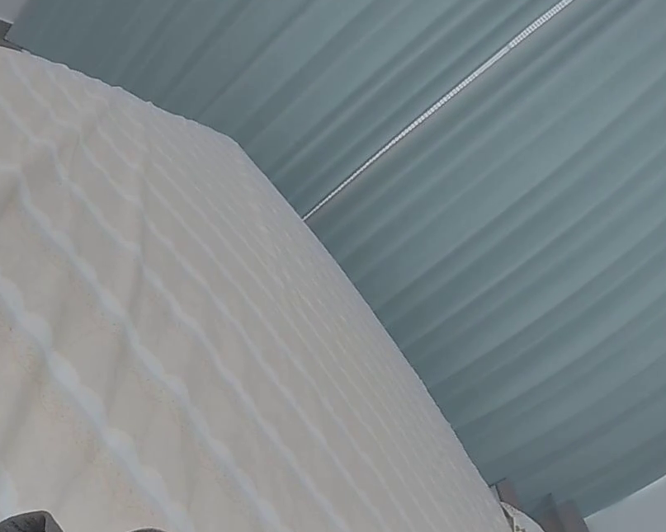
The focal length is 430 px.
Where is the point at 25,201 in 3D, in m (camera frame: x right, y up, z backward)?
(-0.222, 0.062, -0.271)

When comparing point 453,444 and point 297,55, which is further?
point 297,55

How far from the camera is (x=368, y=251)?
1684 millimetres

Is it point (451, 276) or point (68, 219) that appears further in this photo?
point (451, 276)

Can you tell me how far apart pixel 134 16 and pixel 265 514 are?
6.985 feet

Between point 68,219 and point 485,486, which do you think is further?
point 485,486

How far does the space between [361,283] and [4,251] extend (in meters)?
1.51

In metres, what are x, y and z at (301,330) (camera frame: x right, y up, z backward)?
(-0.042, -0.088, -0.605)

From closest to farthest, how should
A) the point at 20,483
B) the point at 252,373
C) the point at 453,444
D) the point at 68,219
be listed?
the point at 20,483
the point at 68,219
the point at 252,373
the point at 453,444

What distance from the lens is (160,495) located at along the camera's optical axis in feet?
0.66

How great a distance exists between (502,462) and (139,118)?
1817 mm

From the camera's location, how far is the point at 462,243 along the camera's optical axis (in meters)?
1.64

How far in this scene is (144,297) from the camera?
32.2 cm

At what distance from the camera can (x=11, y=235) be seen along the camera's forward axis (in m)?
0.23

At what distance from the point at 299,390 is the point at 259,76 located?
5.008 ft

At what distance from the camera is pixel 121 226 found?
36.8 centimetres

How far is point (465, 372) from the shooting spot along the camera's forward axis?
169.5 centimetres

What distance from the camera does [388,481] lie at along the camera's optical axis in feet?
1.75

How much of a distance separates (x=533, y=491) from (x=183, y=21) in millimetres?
2467

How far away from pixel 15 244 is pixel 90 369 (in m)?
0.10

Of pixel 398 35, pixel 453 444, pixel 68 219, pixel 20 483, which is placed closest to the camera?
pixel 20 483

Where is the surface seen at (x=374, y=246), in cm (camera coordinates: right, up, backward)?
(15.2, 7.4, -167.7)

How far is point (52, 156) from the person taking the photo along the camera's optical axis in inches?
13.80
